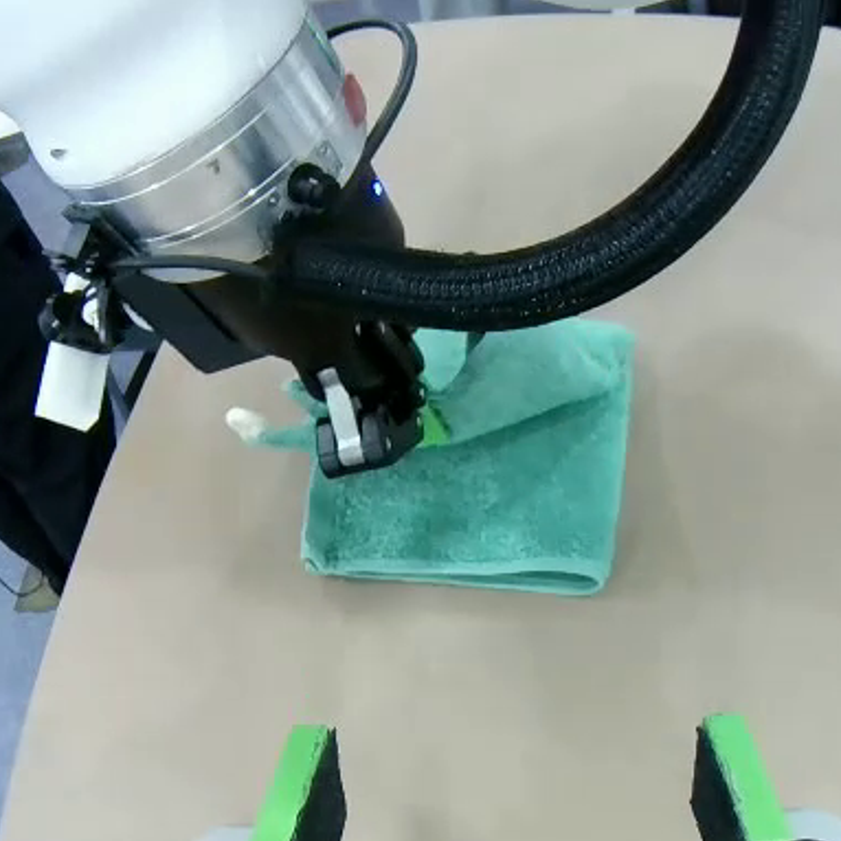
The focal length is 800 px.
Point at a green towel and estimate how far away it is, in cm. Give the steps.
Position in the image: (508, 506)
Endpoints: (457, 583), (475, 347)
Apparent size = sqrt((475 - 457)**2 + (583 - 347)**2) = 237 px
Real size ~ 12.8 cm
Depth = focal length * real size / apparent size = 800 * 12.8 / 237 = 43.2 cm
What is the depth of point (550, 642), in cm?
39.4
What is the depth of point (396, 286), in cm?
19.4
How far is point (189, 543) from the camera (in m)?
0.443
